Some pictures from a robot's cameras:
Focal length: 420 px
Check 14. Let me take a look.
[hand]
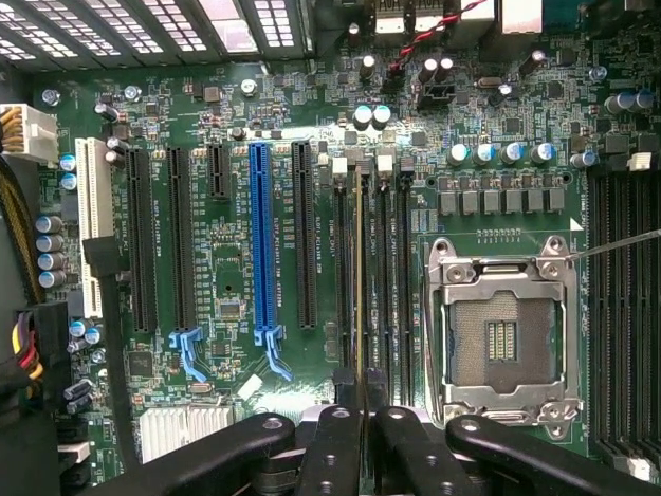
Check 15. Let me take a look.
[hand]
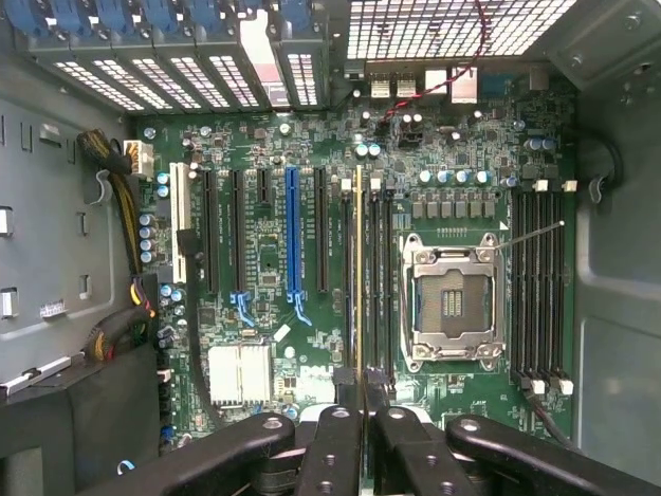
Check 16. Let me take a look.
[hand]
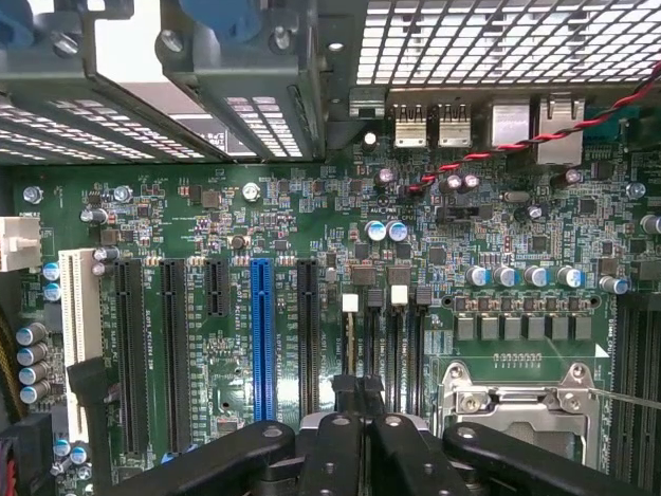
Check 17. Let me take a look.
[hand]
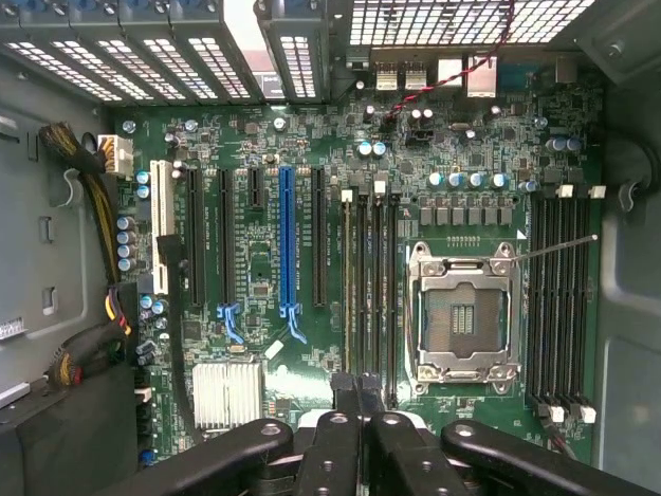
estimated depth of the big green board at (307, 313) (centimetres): 28
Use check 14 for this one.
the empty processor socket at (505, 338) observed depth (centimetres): 21
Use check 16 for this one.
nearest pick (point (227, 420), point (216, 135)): point (216, 135)
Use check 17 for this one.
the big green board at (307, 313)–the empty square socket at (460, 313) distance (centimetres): 10
